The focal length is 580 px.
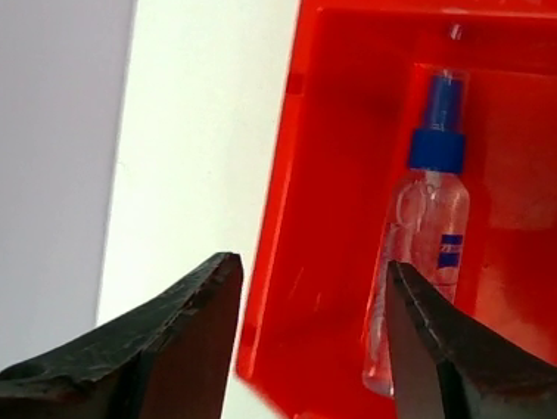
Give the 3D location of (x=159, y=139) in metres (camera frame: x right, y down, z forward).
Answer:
(-0.068, -0.041, 0.345)

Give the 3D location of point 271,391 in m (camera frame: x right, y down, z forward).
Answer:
(-0.002, 0.068, 0.216)

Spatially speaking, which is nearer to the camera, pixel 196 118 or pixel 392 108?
pixel 392 108

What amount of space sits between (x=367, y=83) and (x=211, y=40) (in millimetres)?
133

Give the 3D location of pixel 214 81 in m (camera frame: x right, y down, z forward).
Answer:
(-0.034, -0.069, 0.320)

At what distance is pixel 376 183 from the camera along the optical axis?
241mm

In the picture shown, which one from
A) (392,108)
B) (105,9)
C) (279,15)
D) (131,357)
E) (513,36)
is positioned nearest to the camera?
(131,357)

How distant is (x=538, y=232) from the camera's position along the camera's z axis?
0.219m

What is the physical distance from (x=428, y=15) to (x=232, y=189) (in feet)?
0.546

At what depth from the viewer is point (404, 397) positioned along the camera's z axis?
0.365 feet

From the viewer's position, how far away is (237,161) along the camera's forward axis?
310 mm

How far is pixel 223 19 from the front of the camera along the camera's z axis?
31.6 cm

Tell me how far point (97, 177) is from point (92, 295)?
75 mm

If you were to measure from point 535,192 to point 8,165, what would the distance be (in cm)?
26.4

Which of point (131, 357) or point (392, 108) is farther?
point (392, 108)

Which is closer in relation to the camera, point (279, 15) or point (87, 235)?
point (279, 15)

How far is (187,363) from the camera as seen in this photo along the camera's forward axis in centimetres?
10.7

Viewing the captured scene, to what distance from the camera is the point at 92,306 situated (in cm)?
37.9

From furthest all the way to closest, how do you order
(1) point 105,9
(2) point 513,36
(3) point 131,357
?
(1) point 105,9, (2) point 513,36, (3) point 131,357

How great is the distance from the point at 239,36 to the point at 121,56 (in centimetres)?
9.1

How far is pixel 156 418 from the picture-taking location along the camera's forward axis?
89 mm

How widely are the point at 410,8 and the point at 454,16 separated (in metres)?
0.014

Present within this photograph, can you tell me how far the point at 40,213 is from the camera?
13.35 inches
